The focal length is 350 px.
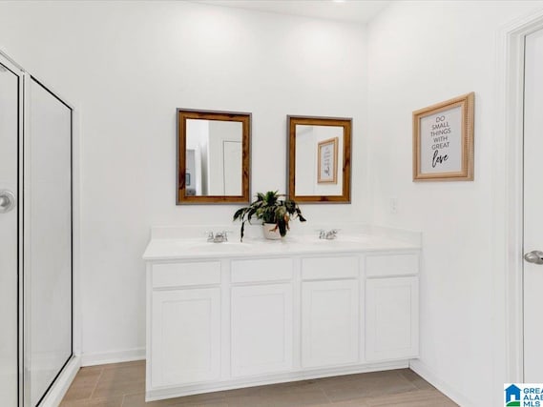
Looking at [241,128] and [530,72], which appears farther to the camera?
[241,128]

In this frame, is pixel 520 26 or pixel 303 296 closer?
pixel 520 26

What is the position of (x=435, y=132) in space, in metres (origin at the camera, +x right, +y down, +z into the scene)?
(0.98, -0.42, 2.15)

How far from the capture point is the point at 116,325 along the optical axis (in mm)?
2419

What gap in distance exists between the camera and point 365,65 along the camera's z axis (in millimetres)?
2858

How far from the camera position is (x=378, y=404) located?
197 centimetres

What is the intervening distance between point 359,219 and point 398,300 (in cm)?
78

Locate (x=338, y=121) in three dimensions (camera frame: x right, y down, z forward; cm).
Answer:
(52, -64, 277)

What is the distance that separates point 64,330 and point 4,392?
676mm

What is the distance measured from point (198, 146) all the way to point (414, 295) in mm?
1766

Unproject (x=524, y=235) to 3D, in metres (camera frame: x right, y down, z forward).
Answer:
(1.18, 0.15, 1.68)

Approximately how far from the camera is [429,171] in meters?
2.20

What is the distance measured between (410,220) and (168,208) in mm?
1671

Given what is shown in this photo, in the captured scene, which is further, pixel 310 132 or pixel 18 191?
pixel 310 132

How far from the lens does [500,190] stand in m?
1.72

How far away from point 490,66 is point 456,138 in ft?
1.27

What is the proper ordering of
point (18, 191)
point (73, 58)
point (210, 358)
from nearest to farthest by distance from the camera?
point (18, 191), point (210, 358), point (73, 58)

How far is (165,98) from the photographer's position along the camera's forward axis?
2470 millimetres

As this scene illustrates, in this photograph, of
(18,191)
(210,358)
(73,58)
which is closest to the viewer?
(18,191)

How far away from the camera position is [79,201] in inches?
91.9

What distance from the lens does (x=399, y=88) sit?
249cm

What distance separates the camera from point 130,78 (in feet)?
7.90

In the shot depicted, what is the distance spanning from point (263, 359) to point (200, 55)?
2.09 meters
